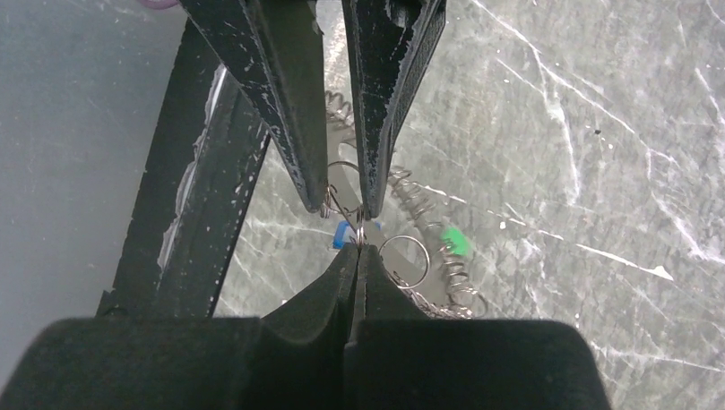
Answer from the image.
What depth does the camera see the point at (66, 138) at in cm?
Maybe 43.2 cm.
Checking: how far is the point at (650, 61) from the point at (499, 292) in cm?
Just about 26.5 cm.
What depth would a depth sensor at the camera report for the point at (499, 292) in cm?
39.7 cm or so.
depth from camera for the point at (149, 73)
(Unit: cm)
Depth: 41.2 cm.
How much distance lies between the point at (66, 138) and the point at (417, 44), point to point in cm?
48.1 cm
